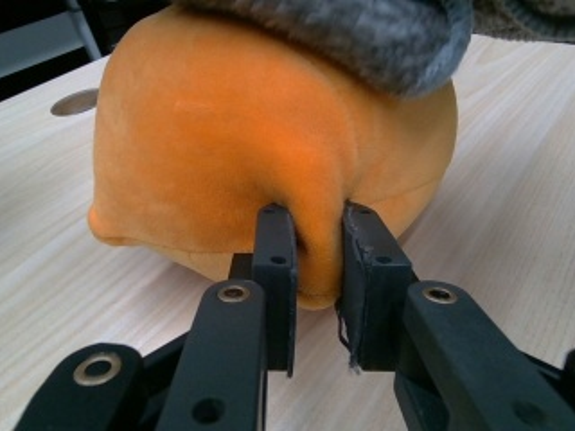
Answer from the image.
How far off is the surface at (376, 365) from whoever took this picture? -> 80 mm
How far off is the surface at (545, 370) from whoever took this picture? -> 62 mm
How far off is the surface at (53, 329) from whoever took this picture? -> 160 mm
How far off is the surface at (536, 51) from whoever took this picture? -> 300 mm
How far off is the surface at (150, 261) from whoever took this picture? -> 182 mm
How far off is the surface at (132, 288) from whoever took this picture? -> 171 mm
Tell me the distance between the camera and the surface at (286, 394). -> 130 mm
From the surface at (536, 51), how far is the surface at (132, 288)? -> 330 mm
